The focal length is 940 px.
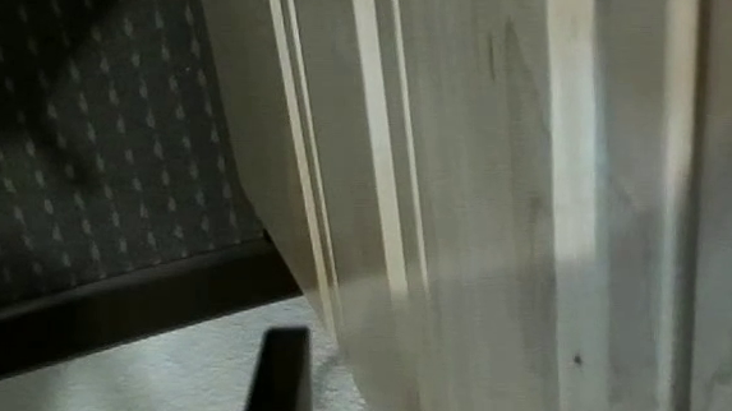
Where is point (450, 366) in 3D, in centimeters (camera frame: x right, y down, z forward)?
(2.9, 5.6, 32.3)

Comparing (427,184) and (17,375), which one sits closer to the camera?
(427,184)

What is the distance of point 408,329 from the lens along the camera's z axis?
363 mm

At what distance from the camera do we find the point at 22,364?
0.76 m

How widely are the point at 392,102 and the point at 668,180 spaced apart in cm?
15.5

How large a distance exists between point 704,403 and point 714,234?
0.04m

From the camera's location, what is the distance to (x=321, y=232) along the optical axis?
48.8 cm

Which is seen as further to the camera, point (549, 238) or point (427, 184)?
point (427, 184)

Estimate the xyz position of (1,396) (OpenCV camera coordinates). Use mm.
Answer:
(-280, 148, 725)

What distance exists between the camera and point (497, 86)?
0.23m

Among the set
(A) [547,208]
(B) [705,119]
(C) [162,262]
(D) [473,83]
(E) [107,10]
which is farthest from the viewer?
(C) [162,262]

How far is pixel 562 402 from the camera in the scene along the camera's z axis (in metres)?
0.24

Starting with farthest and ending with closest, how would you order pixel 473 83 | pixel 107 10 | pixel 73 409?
pixel 107 10 > pixel 73 409 > pixel 473 83

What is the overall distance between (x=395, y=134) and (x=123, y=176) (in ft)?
1.84

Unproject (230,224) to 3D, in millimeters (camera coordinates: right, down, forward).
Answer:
(-127, 18, 884)

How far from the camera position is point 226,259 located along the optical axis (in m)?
0.87

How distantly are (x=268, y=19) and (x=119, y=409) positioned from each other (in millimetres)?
364

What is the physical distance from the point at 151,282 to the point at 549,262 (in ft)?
2.20

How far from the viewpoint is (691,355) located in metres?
0.17

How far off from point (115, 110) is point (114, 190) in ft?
0.24

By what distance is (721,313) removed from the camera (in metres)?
0.16

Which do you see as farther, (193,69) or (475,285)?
(193,69)

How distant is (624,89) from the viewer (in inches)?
6.81
